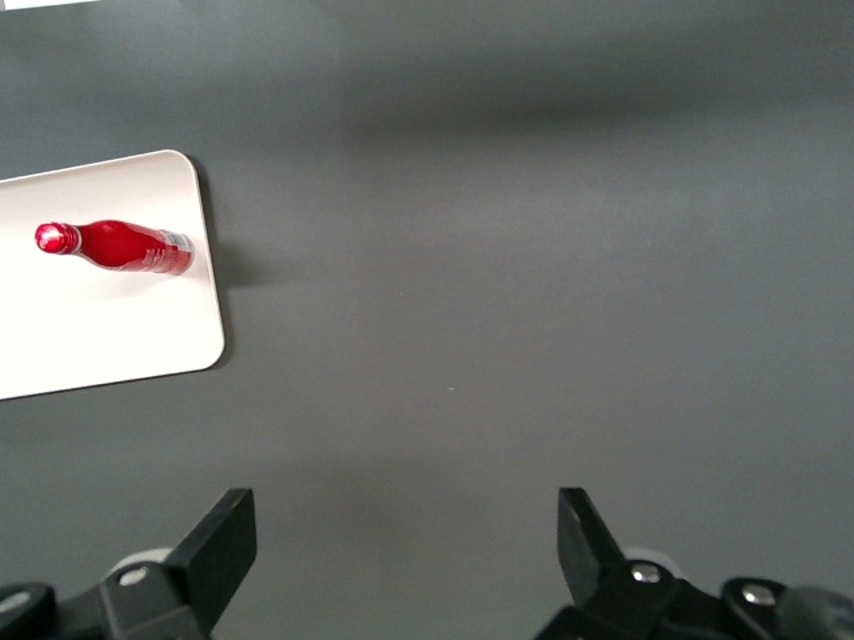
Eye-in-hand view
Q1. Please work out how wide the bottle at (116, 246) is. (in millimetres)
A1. 47 mm

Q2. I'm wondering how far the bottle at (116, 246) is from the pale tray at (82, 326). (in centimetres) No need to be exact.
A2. 20 cm

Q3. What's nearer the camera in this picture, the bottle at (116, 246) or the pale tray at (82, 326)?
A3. the bottle

